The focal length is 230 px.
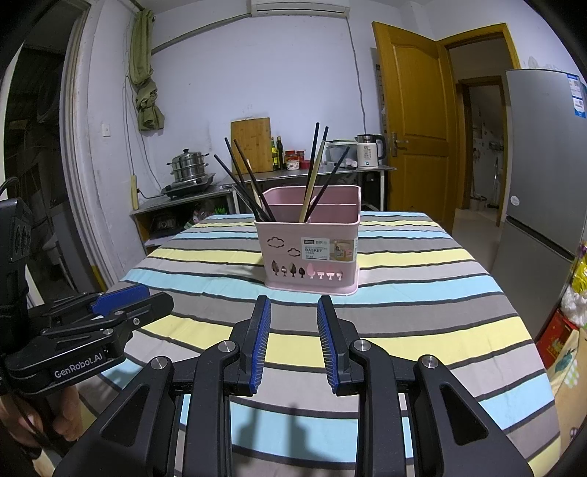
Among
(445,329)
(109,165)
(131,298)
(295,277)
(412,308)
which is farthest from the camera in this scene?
(109,165)

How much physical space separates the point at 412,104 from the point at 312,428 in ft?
6.270

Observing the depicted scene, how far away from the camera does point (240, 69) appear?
4.446ft

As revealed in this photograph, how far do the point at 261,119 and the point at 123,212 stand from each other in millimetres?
1199

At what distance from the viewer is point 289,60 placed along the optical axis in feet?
4.471

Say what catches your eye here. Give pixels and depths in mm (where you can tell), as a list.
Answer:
- open yellow door [411,125]: 1361 mm
- pink utensil basket [312,253]: 307 mm
- kettle [369,154]: 1332 mm
- pale wooden chopstick [313,179]

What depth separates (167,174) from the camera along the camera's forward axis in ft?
5.267

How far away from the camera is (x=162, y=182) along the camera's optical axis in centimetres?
162.3

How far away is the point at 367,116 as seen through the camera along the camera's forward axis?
162.3 cm

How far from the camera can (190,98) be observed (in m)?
1.390

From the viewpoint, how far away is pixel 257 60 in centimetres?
133.7

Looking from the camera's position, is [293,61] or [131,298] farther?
[293,61]

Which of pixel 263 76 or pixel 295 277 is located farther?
pixel 263 76

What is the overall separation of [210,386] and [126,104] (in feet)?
6.176

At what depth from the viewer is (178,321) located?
288 millimetres

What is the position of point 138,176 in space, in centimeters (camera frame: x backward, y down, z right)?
(-133.1, -51.9, -112.5)

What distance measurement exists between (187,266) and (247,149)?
1408 millimetres

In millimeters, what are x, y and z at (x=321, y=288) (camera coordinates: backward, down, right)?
(-326, 61, 43)
